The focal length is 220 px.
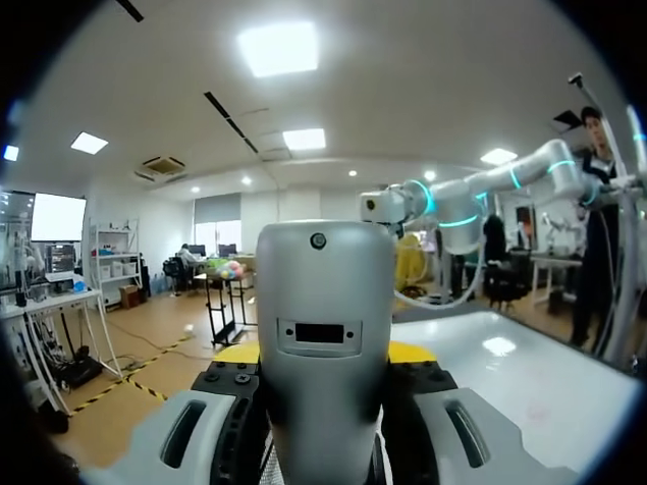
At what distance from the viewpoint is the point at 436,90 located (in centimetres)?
168.5

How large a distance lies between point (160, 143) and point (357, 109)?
2.800 meters

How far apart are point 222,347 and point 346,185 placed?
426.6 centimetres

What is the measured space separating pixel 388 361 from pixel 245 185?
16.923 feet

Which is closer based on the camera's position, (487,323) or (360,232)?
(360,232)

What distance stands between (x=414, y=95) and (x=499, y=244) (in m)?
2.513

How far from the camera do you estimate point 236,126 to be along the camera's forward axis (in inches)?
95.96

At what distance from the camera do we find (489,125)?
2.078 metres

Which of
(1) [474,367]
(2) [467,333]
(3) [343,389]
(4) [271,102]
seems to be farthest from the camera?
(4) [271,102]

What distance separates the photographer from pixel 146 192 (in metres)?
3.558

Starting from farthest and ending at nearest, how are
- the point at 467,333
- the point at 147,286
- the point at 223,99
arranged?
the point at 147,286 → the point at 223,99 → the point at 467,333

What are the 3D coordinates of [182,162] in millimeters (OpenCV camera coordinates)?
(-2550, -1472, 3119)

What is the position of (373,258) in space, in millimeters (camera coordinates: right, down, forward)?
(16, 5, 69)

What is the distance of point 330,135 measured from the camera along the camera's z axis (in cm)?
297.8

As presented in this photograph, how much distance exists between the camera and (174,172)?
3.418 metres

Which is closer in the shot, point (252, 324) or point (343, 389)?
point (343, 389)

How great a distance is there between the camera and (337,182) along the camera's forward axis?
4.991 meters

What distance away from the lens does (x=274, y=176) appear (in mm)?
4376

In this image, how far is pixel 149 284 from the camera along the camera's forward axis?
3.494 m

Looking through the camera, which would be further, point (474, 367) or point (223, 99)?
point (223, 99)

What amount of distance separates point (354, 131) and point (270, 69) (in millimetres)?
1740

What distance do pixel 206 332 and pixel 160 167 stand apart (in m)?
3.101

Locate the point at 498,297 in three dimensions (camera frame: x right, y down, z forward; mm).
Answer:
(1828, 552, 1650)
